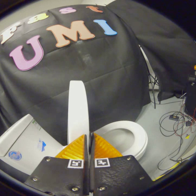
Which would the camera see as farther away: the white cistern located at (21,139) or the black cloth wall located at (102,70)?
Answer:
black cloth wall
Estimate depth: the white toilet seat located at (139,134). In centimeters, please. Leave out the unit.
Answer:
33.6
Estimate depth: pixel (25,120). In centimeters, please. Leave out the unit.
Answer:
28.5
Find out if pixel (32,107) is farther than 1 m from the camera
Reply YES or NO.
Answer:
NO
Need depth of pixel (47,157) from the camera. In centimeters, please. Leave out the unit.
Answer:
5.8
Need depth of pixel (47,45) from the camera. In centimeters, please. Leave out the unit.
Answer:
51.2
